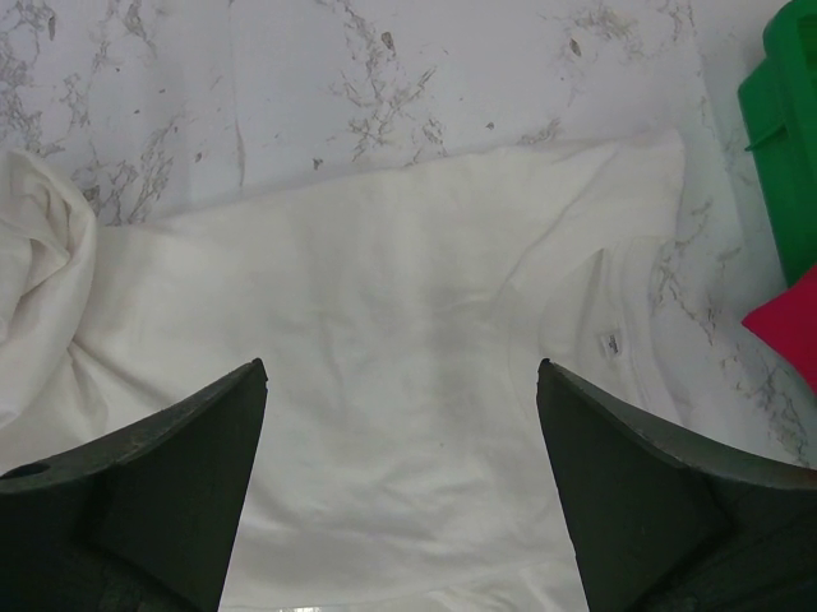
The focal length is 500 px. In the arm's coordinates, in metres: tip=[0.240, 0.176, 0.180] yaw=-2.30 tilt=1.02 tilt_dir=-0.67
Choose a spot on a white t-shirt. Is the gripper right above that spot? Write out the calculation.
White t-shirt: at (401, 300)
Spot straight below the gripper: (427, 381)
Gap right in the picture ≈ -0.015 m
Gap up in the picture ≈ 0.052 m
Picture right, in the arm's axes = (cos(yaw), sin(yaw)) = (cos(-2.30), sin(-2.30)) = (-0.666, -0.746)
Picture up, in the arm's axes = (-sin(yaw), cos(yaw)) = (0.746, -0.666)
Move = gap right × picture right + gap up × picture up = -0.015 × (-0.666, -0.746) + 0.052 × (0.746, -0.666) = (0.049, -0.023) m
Target = tip + move = (0.240, 0.176) + (0.049, -0.023) = (0.289, 0.153) m
Distance to move = √(0.049² + (-0.023)²) = 0.054 m
Lined up (within 0.02 m)? 0.054 ≥ 0.02, so no
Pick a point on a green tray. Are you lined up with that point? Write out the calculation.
Green tray: at (779, 94)
Spot straight below the gripper: (427, 381)
Gap right in the picture ≈ 0.198 m
Gap up in the picture ≈ 0.152 m
Picture right, in the arm's axes = (cos(yaw), sin(yaw)) = (cos(-2.30), sin(-2.30)) = (-0.666, -0.746)
Picture up, in the arm's axes = (-sin(yaw), cos(yaw)) = (0.746, -0.666)
Move = gap right × picture right + gap up × picture up = 0.198 × (-0.666, -0.746) + 0.152 × (0.746, -0.666) = (-0.018, -0.249) m
Target = tip + move = (0.240, 0.176) + (-0.018, -0.249) = (0.222, -0.073) m
Distance to move = √((-0.018)² + (-0.249)²) = 0.250 m
Lined up (within 0.02 m)? 0.250 ≥ 0.02, so no
